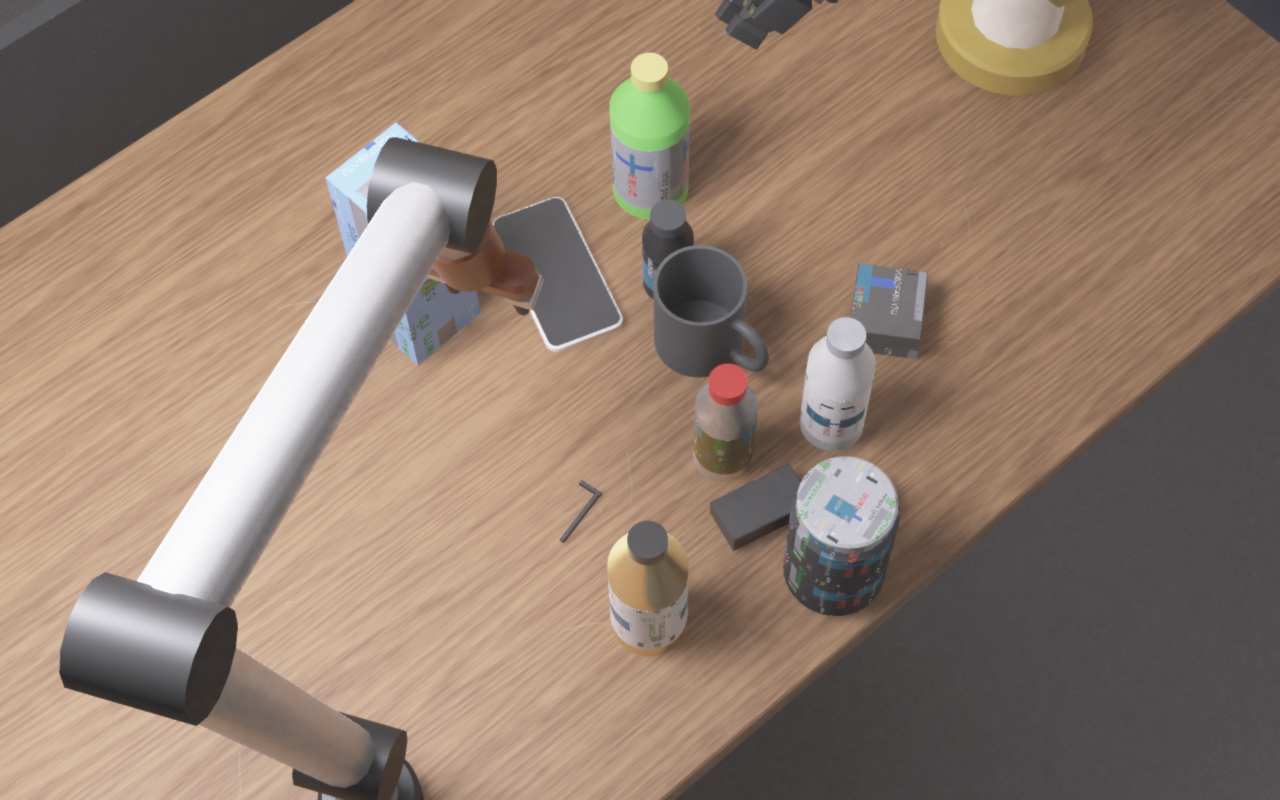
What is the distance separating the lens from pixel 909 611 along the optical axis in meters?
2.49

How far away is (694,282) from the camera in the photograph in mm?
1632

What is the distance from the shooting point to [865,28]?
70.92 inches

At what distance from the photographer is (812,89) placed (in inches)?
69.64

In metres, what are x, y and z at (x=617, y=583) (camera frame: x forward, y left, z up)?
(1.415, 0.017, -0.136)

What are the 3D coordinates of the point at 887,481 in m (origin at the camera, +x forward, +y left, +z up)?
(1.431, -0.185, -0.061)

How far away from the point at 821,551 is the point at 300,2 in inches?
29.31

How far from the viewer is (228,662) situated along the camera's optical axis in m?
0.93

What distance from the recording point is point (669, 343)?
5.234 feet

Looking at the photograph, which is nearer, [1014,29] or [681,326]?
[681,326]

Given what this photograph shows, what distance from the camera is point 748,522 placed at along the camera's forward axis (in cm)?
154.1

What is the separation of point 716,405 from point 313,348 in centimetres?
51.3

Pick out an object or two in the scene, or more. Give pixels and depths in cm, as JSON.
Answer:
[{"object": "jar", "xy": [840, 536], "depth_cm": 141.0}]

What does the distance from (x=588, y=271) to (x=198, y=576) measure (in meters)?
0.79

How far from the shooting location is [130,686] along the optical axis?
2.912ft

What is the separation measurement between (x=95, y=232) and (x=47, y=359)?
0.432ft

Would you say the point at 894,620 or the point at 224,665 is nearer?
the point at 224,665
